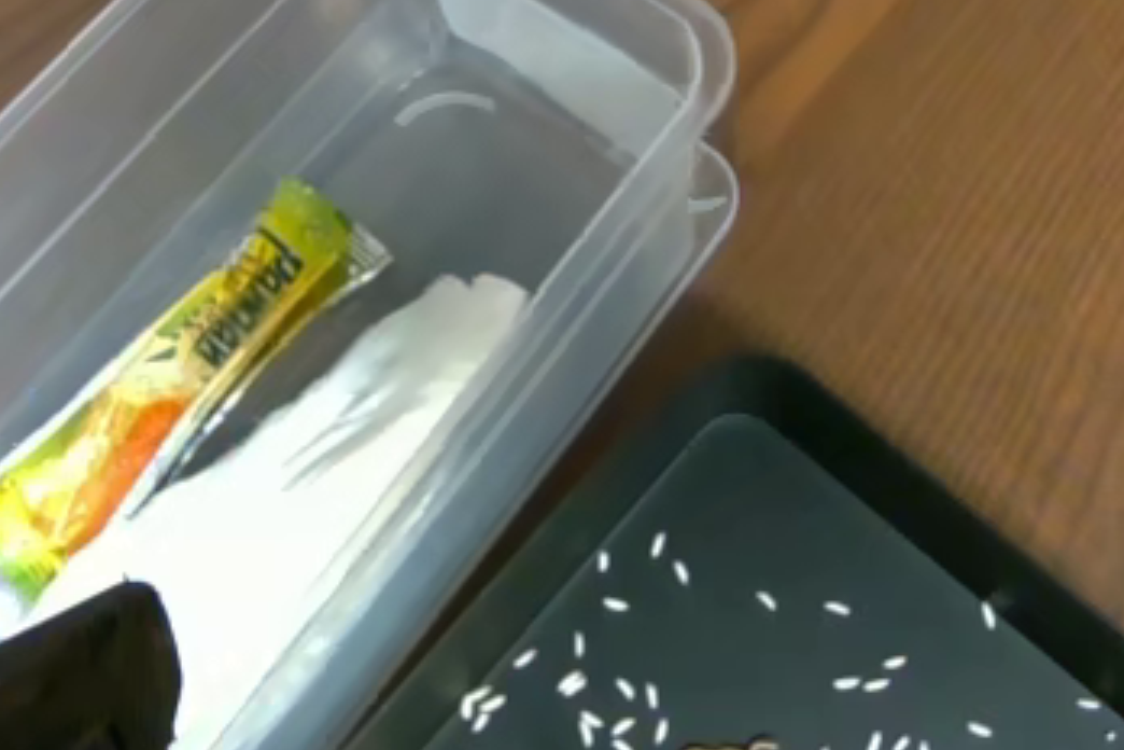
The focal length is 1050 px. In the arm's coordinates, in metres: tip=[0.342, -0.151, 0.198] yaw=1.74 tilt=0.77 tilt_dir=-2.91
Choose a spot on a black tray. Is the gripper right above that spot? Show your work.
Black tray: pixel (951, 661)
Spot straight below the gripper: (726, 676)
Error right in the image ≈ 0.061 m
Error up in the image ≈ 0.005 m
Image right, in the arm's axes = (cos(yaw), sin(yaw)) = (cos(1.74), sin(1.74)) = (-0.168, 0.986)
Image up, in the arm's axes = (-sin(yaw), cos(yaw)) = (-0.986, -0.168)
Move = error right · image right + error up · image up = 0.061 · (-0.168, 0.986) + 0.005 · (-0.986, -0.168) = (-0.015, 0.059) m
Target = tip + move = (0.342, -0.151) + (-0.015, 0.059) = (0.327, -0.092) m
Distance to move = √((-0.015)² + 0.059²) = 0.061 m
Lined up (within 0.02 m)? 0.061 ≥ 0.02, so no
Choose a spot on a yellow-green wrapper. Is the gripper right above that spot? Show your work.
Yellow-green wrapper: pixel (169, 370)
Spot straight below the gripper: (726, 676)
Error right in the image ≈ -0.156 m
Error up in the image ≈ 0.080 m
Image right, in the arm's axes = (cos(yaw), sin(yaw)) = (cos(1.74), sin(1.74)) = (-0.168, 0.986)
Image up, in the arm's axes = (-sin(yaw), cos(yaw)) = (-0.986, -0.168)
Move = error right · image right + error up · image up = -0.156 · (-0.168, 0.986) + 0.080 · (-0.986, -0.168) = (-0.053, -0.167) m
Target = tip + move = (0.342, -0.151) + (-0.053, -0.167) = (0.289, -0.318) m
Distance to move = √((-0.053)² + (-0.167)²) = 0.175 m
Lined up (within 0.02 m)? 0.175 ≥ 0.02, so no
